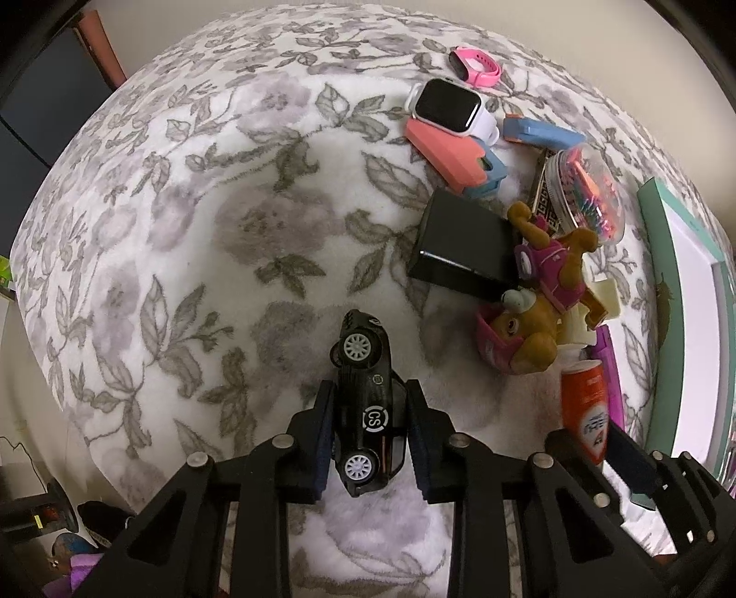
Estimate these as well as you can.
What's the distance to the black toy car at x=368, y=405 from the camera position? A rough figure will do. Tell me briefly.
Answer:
The black toy car at x=368, y=405 sits about 96 millimeters away.
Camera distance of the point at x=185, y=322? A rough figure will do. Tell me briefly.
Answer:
137 millimeters from the camera.
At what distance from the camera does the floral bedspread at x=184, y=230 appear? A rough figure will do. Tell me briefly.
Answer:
Roughly 149 millimeters.
